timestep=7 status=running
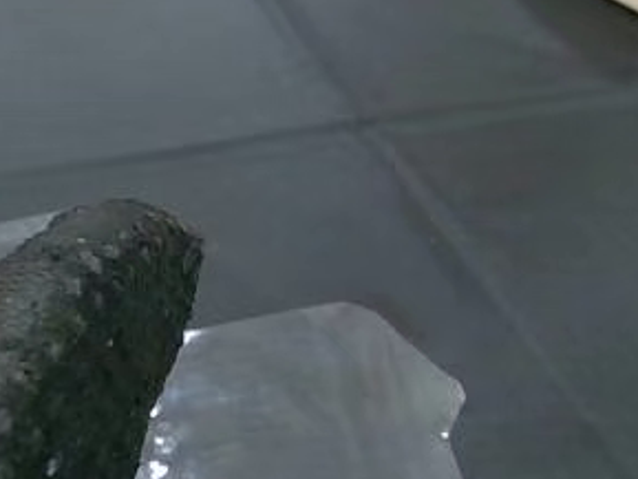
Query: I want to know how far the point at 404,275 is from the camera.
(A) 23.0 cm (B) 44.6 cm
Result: (A) 23.0 cm
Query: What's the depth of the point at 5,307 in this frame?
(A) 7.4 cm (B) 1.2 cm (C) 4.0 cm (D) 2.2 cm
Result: (A) 7.4 cm
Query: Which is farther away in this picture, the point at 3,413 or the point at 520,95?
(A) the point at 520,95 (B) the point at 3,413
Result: (A) the point at 520,95
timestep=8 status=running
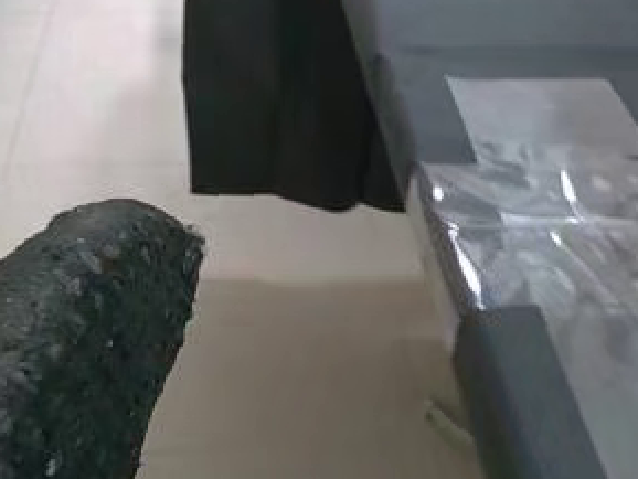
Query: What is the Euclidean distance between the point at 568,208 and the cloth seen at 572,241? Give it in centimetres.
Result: 1.4 cm.
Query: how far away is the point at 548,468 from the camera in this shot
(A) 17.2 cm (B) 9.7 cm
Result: (A) 17.2 cm
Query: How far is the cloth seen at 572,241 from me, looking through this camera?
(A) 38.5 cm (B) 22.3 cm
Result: (B) 22.3 cm
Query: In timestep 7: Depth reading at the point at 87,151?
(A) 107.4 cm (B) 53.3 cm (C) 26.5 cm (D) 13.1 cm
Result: (C) 26.5 cm
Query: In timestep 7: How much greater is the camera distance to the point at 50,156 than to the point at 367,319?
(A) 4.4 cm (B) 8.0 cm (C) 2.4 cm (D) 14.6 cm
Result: (A) 4.4 cm
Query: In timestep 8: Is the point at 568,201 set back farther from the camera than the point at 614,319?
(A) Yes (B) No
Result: (A) Yes
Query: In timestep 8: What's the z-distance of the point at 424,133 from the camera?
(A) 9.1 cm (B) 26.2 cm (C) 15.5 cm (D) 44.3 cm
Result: (B) 26.2 cm
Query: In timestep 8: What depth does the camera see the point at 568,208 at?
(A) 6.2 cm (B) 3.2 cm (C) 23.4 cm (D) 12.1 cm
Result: (C) 23.4 cm
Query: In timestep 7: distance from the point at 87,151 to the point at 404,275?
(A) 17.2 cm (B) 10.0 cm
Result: (B) 10.0 cm
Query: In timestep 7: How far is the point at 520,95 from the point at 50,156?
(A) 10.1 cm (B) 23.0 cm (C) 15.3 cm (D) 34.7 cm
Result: (C) 15.3 cm
